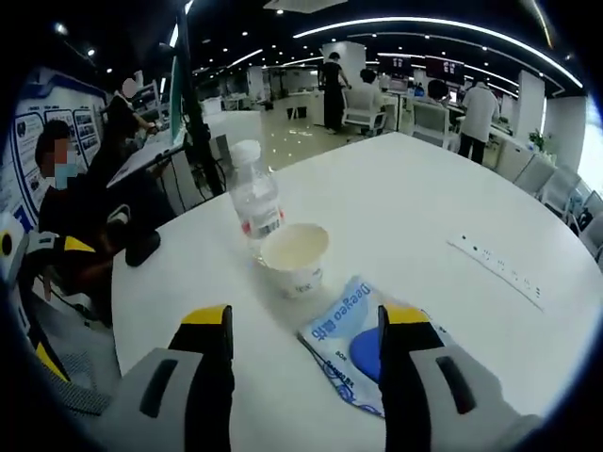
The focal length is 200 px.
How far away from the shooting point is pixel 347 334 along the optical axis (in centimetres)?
19.6

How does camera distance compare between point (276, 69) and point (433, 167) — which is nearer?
point (433, 167)

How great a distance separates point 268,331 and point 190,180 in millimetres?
1739

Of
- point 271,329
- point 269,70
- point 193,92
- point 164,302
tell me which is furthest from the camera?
point 269,70

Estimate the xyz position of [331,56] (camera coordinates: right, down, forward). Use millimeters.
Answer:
(441, -2757, 2428)

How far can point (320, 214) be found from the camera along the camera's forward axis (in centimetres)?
38.1

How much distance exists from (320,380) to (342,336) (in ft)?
0.190

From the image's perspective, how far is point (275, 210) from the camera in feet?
0.788

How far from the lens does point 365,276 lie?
0.267m

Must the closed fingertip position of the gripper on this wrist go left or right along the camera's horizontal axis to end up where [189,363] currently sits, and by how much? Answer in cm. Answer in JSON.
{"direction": "left", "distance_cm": 5.5}

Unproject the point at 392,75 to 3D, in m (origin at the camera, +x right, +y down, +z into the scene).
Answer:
(1.425, -2.378, 2.351)

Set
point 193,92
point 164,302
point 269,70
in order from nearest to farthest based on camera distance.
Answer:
point 164,302, point 193,92, point 269,70

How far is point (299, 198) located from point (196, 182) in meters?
1.711

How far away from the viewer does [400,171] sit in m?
0.502

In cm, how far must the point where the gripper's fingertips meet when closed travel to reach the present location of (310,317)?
11.7

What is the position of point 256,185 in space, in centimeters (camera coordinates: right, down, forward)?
(-5.4, -4.2, 21.7)

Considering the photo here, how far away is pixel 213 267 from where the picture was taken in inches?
11.59

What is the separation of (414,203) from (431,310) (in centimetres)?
24.8

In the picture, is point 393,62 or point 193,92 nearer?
point 193,92

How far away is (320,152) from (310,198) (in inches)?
93.73

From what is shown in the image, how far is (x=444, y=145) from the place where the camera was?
1.604m

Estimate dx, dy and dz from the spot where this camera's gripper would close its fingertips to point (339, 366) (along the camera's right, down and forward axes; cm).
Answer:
(2.5, 9.6, 3.9)

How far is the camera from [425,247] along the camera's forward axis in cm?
29.3

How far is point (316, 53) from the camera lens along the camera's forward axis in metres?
4.256

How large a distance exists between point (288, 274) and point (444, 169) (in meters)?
0.606

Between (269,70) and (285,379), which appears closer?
(285,379)

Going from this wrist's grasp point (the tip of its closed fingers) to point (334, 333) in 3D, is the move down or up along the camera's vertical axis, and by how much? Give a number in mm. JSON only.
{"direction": "down", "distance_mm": 71}
